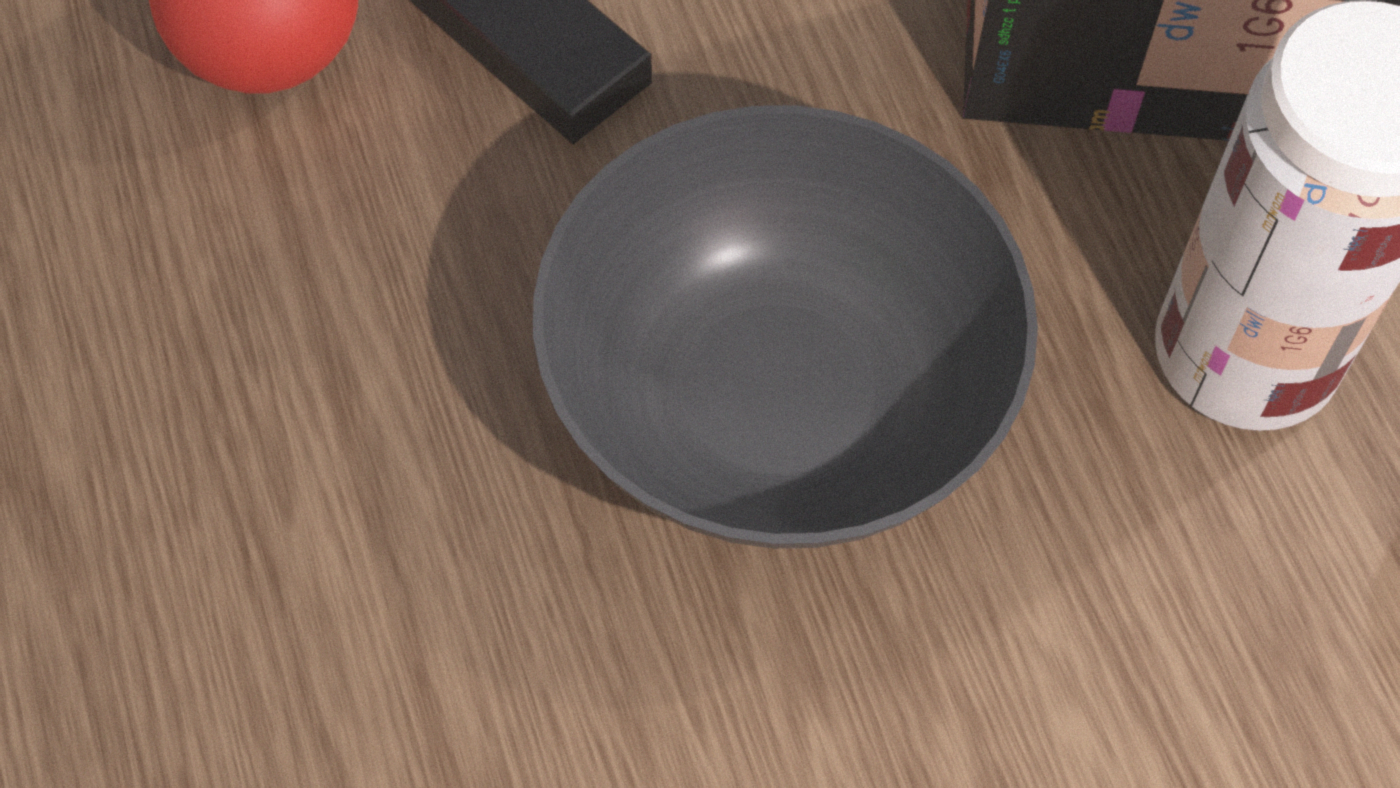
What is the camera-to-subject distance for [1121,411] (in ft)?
2.281

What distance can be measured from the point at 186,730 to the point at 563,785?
0.111 m

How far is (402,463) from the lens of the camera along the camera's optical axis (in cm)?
68.2

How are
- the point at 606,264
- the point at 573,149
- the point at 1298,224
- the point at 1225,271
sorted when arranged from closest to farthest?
the point at 1298,224, the point at 1225,271, the point at 606,264, the point at 573,149

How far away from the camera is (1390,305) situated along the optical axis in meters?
0.715

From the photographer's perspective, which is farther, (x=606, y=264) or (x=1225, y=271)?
(x=606, y=264)

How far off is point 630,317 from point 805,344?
5.7 centimetres

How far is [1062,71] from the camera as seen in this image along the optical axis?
718 mm

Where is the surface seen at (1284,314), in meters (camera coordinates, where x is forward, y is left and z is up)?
(0.626, -0.166, 0.023)

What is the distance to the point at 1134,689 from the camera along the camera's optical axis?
65.2cm

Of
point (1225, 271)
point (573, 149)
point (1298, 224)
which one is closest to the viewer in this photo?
point (1298, 224)

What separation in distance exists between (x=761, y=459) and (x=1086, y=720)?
126 mm

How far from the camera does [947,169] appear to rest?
67.6cm

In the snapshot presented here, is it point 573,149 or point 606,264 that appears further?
point 573,149

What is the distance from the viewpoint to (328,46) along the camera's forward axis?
0.719 meters

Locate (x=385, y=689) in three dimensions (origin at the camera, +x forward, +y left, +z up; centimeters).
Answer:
(64.8, 9.3, -8.7)

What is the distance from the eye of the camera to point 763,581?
2.185 feet

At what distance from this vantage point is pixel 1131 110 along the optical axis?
733mm

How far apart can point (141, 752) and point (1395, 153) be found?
1.265 feet

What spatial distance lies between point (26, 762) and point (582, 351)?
0.202m

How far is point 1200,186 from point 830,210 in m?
0.130

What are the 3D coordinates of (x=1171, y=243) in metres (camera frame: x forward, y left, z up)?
(0.725, -0.155, 0.050)

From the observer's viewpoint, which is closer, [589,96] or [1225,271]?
[1225,271]
